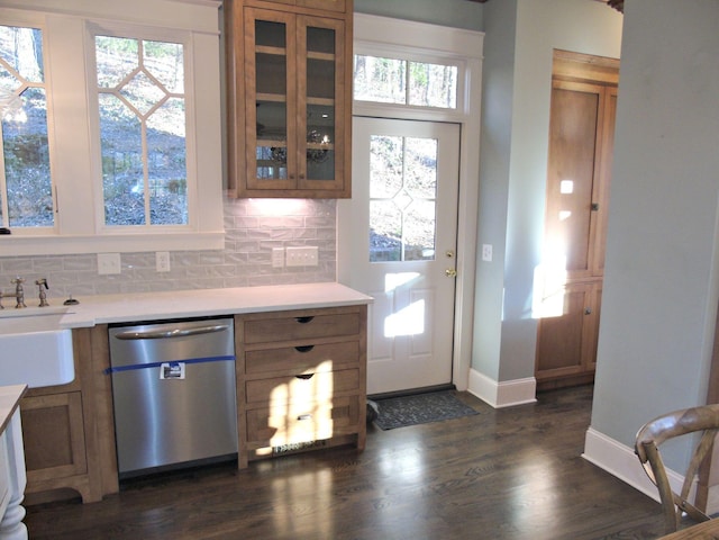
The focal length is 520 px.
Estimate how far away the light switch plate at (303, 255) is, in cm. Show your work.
Edges: (285, 256), (318, 256)
True size ~ 20.4 cm
Size in the image = 318 - 285 = 33 px
Distance from the camera = focal length * true size / size in the image = 520 * 20.4 / 33 = 321.5 cm
